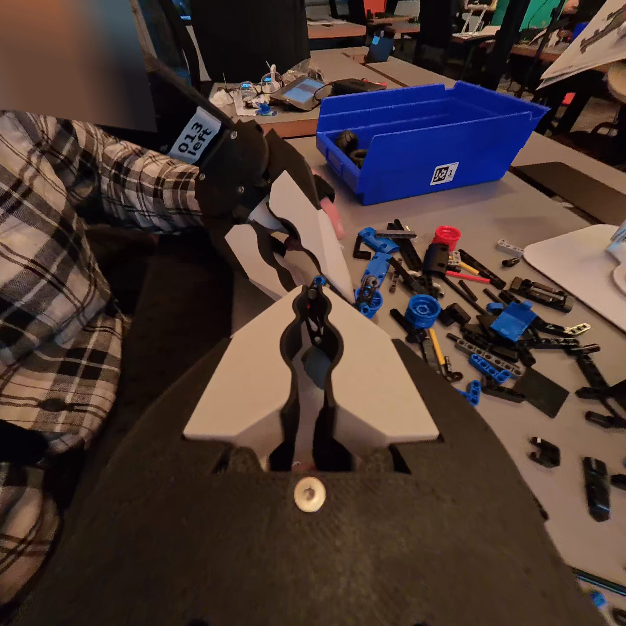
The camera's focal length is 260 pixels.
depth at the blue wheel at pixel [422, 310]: 27 cm.
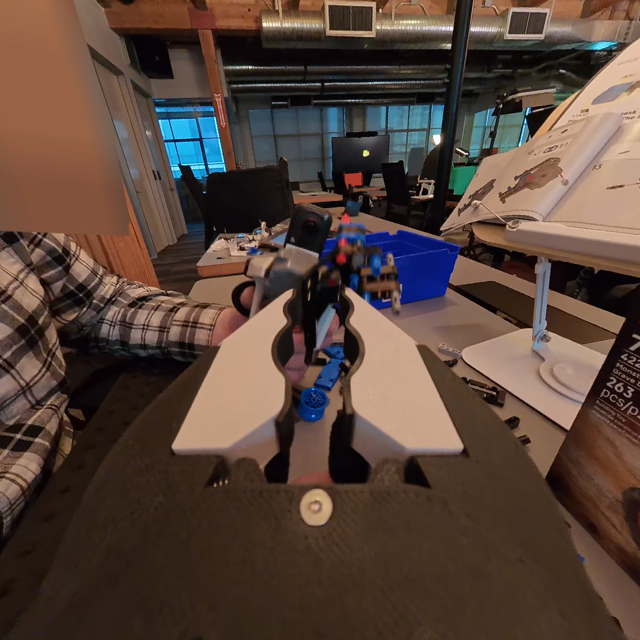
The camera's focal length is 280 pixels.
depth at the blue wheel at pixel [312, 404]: 30 cm.
